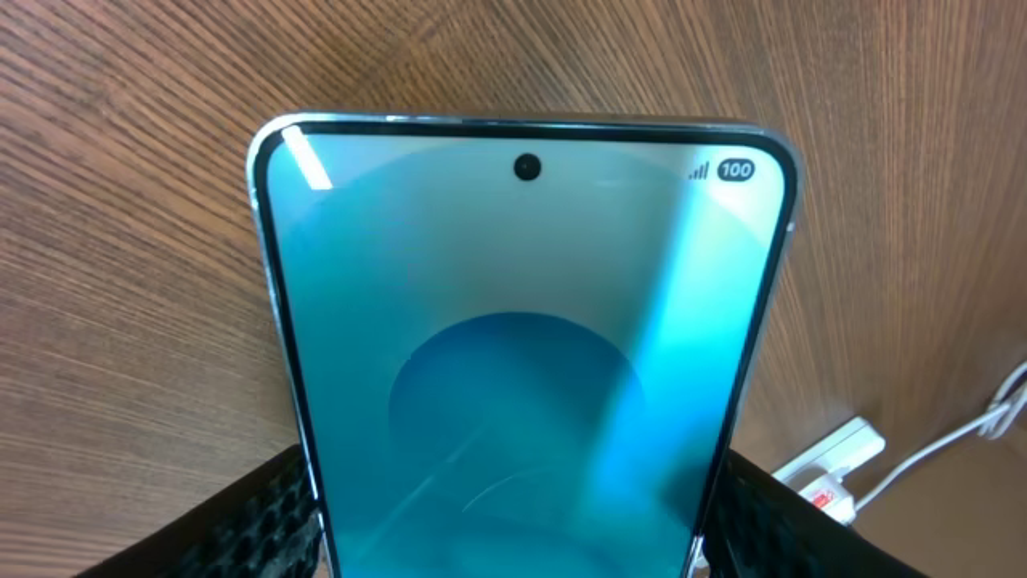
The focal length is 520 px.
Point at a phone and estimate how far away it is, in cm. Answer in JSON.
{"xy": [522, 264], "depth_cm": 6.9}
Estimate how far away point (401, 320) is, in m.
0.073
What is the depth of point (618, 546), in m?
0.092
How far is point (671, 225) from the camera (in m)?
0.066
